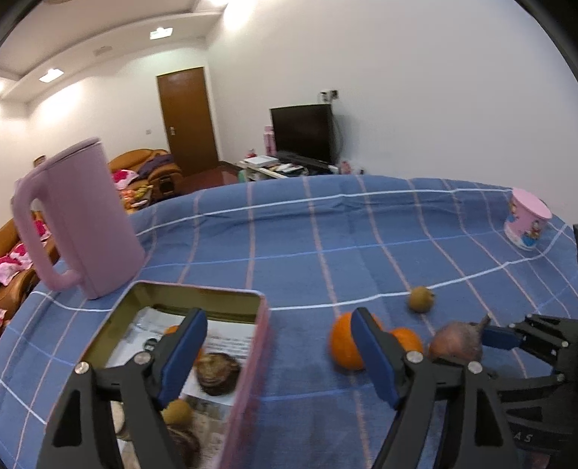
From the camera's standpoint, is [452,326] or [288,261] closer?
[452,326]

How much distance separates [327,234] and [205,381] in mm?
243

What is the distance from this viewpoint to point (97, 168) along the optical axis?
21.9 cm

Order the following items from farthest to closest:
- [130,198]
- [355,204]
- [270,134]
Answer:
[270,134] → [130,198] → [355,204]

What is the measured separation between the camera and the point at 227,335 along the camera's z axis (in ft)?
0.631

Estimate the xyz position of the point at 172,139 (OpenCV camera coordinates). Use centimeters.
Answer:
(-203.5, -173.1, 346.1)

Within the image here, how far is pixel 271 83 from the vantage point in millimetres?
1982

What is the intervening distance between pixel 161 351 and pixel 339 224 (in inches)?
11.48

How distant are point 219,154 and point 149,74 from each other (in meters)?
2.170

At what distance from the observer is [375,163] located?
138.8cm

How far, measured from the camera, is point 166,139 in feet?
11.142

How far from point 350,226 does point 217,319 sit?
22.0cm

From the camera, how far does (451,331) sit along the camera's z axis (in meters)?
0.129

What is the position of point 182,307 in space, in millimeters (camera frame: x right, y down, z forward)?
(-109, 73, 209)

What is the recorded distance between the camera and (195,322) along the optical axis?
0.308 ft

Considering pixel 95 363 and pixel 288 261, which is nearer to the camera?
pixel 95 363

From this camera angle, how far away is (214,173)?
3.845 metres
